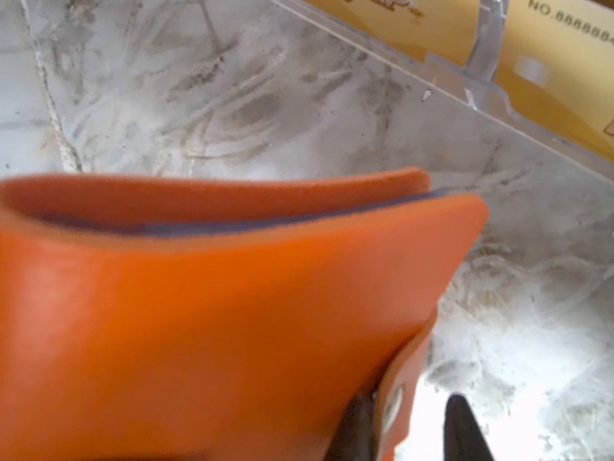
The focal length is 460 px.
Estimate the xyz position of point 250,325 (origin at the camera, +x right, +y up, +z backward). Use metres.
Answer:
(-0.007, -0.012, -0.069)

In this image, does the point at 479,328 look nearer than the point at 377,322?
No

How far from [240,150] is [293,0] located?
2.40 inches

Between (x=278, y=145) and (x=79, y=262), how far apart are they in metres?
0.14

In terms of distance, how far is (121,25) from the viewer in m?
0.23

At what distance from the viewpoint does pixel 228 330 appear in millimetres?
67

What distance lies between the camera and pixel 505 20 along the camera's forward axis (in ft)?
0.35

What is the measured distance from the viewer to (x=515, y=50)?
111mm

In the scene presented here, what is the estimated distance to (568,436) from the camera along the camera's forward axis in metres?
0.14

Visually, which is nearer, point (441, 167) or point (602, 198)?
point (602, 198)

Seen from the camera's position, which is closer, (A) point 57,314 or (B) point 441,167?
(A) point 57,314

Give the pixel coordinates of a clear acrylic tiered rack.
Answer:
[484,89]

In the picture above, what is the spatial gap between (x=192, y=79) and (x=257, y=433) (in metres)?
0.16

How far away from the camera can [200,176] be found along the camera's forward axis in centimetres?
20.8

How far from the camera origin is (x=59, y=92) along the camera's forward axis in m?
0.25

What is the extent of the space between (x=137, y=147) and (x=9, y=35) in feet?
0.34

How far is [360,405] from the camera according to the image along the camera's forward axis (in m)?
0.09

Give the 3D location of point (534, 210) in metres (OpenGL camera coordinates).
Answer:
(0.075, 0.006, -0.140)
